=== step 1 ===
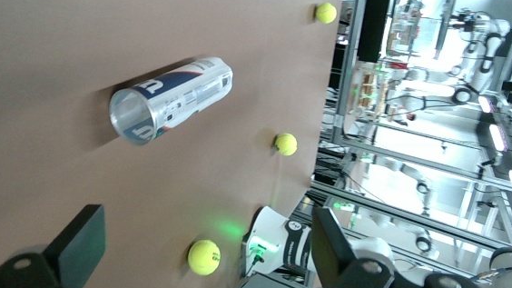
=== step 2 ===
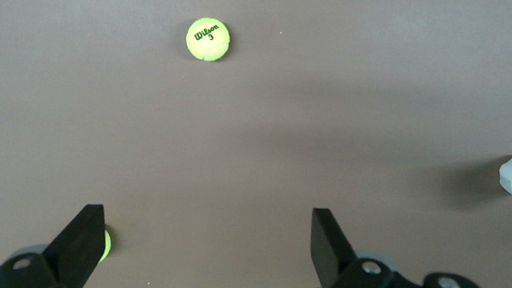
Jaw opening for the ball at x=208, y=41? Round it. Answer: Maybe 7cm.
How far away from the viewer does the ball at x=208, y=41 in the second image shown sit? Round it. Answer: That's 54cm.
